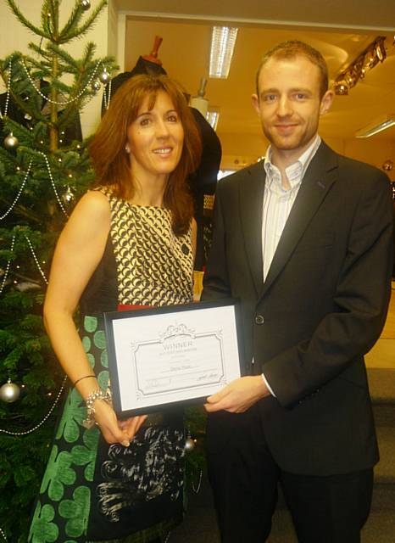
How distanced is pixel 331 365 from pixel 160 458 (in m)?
0.58

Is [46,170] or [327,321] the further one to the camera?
[46,170]

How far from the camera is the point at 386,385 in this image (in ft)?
10.8

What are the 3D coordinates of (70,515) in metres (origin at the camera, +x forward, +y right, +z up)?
(1.40, -0.35, -0.68)

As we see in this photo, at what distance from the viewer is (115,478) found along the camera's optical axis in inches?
55.7

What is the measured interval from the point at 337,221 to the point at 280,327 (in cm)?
33

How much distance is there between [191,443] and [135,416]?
60cm

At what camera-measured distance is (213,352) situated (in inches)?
53.3

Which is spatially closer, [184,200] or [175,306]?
[175,306]

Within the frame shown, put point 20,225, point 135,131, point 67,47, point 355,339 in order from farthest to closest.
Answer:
point 67,47
point 20,225
point 135,131
point 355,339

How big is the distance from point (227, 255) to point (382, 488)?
201cm

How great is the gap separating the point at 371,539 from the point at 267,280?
1906 millimetres

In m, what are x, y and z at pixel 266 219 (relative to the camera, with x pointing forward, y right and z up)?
(1.48, 0.20, 0.15)

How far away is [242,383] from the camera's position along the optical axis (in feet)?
4.42

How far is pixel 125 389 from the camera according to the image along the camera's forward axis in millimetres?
1273

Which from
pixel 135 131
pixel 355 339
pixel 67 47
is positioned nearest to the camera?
pixel 355 339

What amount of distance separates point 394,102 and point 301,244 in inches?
322

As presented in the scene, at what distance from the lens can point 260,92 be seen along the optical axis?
1.46 metres

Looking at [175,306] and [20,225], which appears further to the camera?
[20,225]

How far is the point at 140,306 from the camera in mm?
1439

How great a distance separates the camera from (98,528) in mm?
1394

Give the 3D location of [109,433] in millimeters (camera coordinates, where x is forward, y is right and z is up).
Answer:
(1321, -231, -428)

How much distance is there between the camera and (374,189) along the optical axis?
4.38 feet
